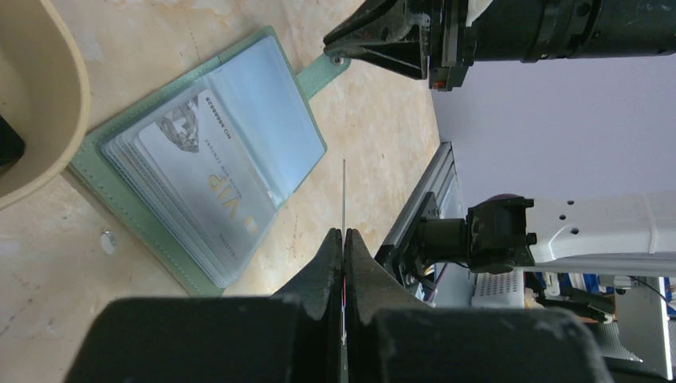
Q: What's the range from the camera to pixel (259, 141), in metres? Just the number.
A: 0.223
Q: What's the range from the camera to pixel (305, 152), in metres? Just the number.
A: 0.265
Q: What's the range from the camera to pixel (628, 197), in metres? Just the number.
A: 0.364
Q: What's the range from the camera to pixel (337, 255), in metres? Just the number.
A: 0.109
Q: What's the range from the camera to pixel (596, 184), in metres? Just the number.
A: 0.655
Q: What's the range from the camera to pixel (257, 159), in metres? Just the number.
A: 0.220
